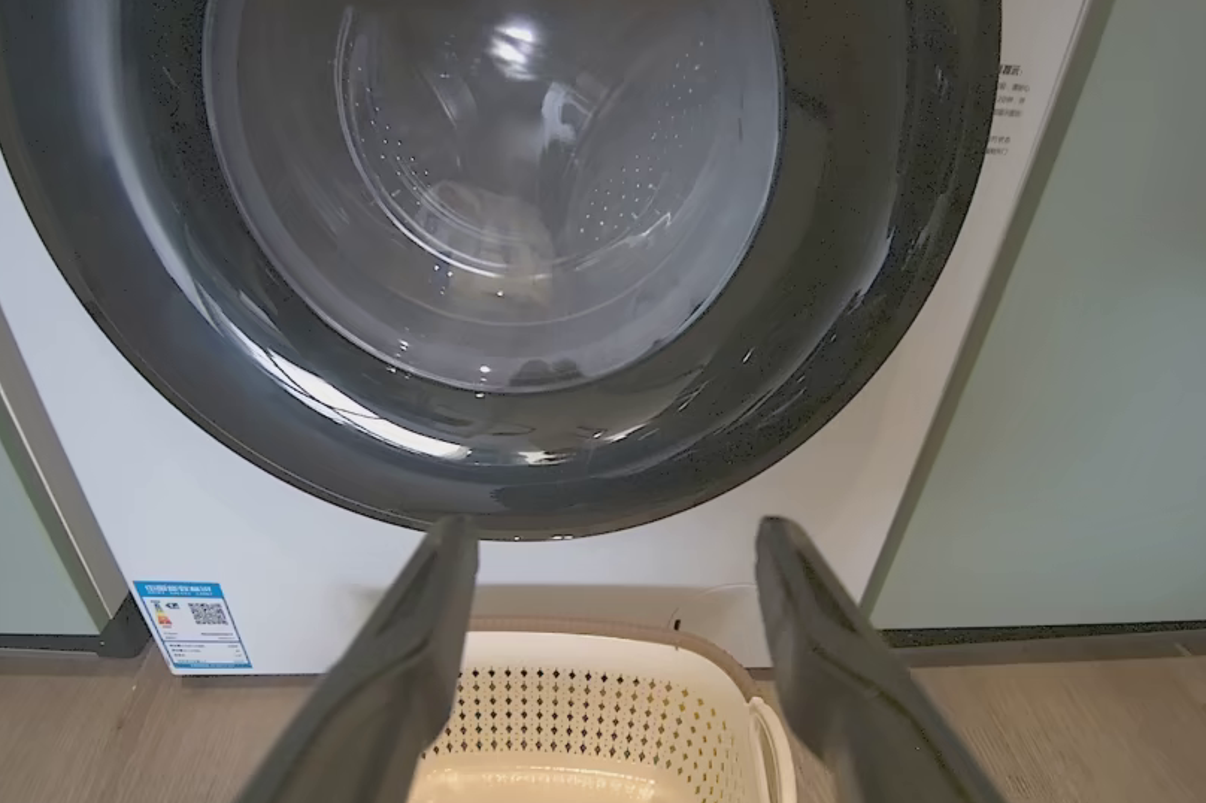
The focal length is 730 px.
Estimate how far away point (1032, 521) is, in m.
0.589
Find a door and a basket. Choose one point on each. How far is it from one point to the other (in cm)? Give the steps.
Door: at (118, 288), depth ≈ 38.9 cm
Basket: at (594, 720), depth ≈ 59.6 cm
Offset across the image ≈ 39.9 cm
Depth offset = 59.6 - 38.9 = 20.7 cm
Total distance = √(offset across the image² + depth offset²) = √(39.9² + 20.7²) = 44.9 cm
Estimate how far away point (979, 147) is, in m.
0.352
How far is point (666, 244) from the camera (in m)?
0.431
